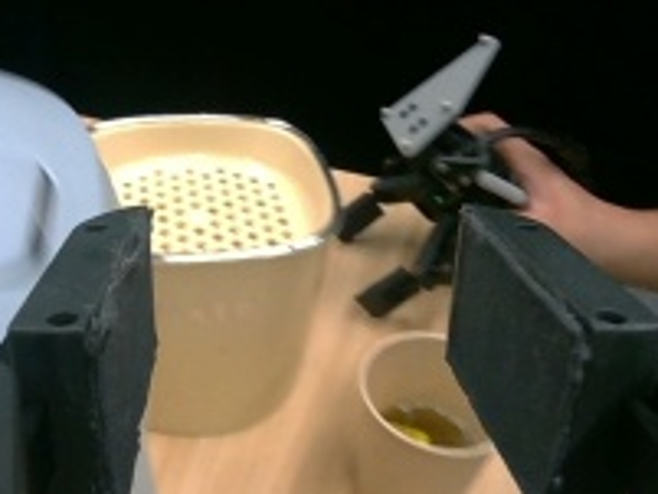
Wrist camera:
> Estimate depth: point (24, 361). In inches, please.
2.9
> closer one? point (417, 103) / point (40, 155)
point (40, 155)
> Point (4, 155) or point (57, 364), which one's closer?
point (57, 364)
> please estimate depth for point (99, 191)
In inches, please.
5.3
